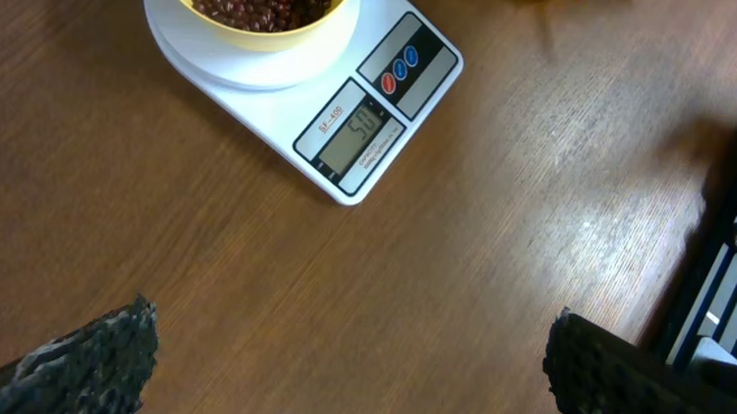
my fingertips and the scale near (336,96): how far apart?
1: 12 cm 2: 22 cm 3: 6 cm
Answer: 2
